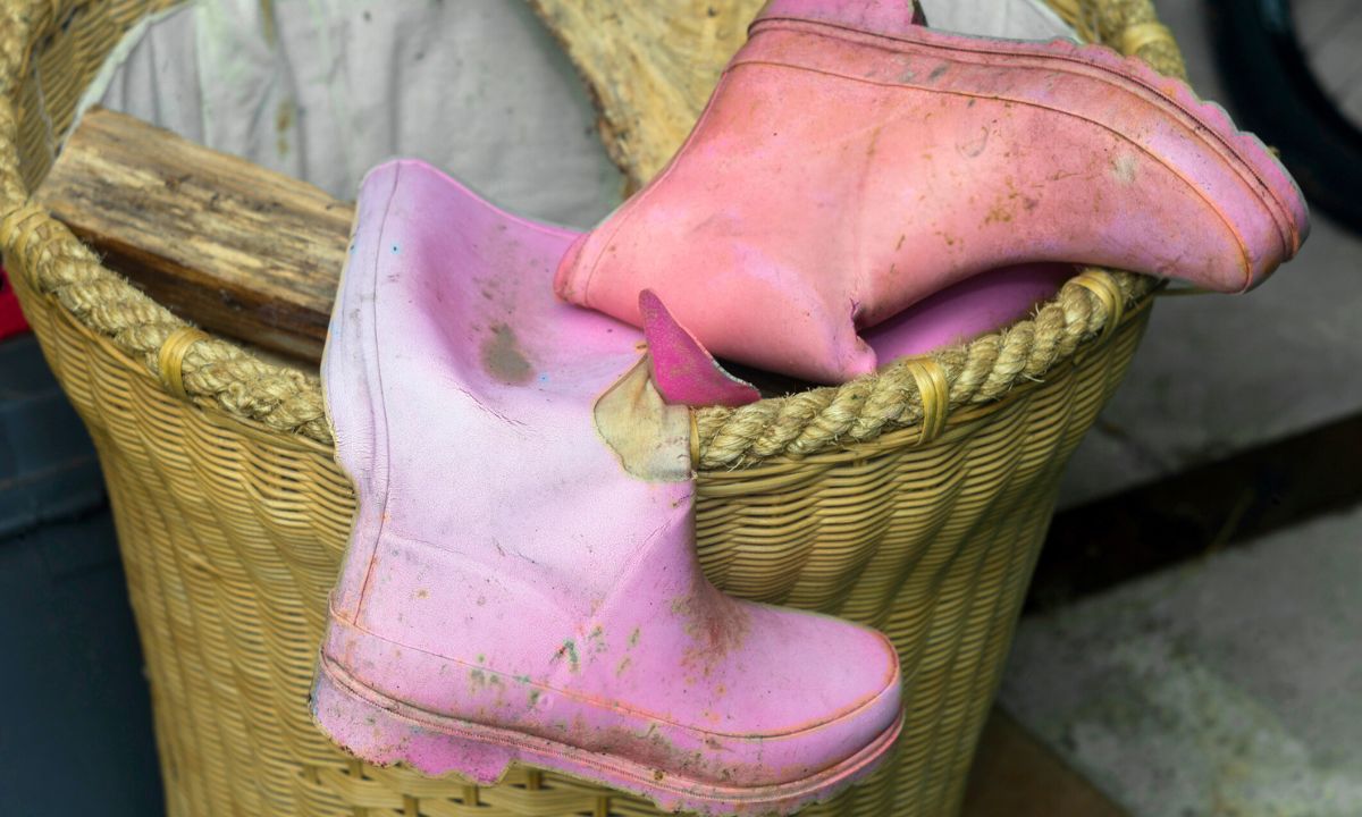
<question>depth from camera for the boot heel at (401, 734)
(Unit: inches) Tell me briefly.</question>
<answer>About 28.1 in.</answer>
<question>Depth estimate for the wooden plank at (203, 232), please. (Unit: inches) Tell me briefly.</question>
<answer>Approximately 34.6 in.</answer>
